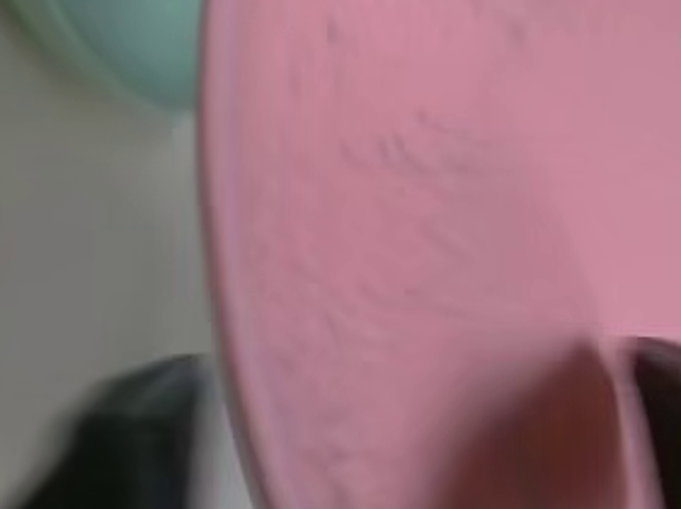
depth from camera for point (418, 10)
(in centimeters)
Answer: Point (418, 10) sits about 11.4 centimeters away.
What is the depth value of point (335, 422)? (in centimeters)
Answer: It's 8.7 centimeters away.
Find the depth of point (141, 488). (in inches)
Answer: That's 2.8 inches.
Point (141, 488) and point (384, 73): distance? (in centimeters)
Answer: approx 5.6 centimeters
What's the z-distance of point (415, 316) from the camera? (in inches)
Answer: 3.9 inches, roughly.
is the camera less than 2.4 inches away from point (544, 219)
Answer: no
